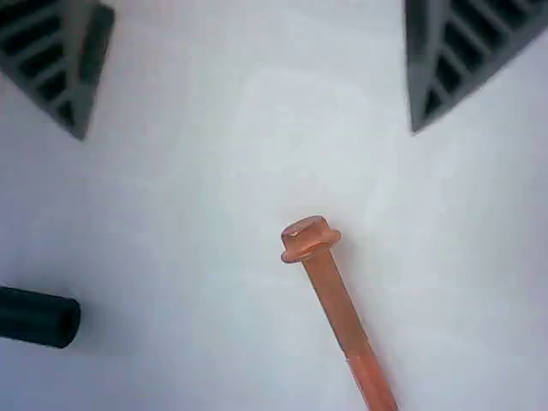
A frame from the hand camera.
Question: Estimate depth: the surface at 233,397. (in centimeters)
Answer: 22.6 cm

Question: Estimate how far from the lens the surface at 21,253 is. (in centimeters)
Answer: 22.9 cm

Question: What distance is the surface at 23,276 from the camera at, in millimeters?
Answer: 228 mm

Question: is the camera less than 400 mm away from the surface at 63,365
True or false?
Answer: true

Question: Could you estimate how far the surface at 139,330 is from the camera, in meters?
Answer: 0.229 m

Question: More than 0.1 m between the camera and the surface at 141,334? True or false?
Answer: true

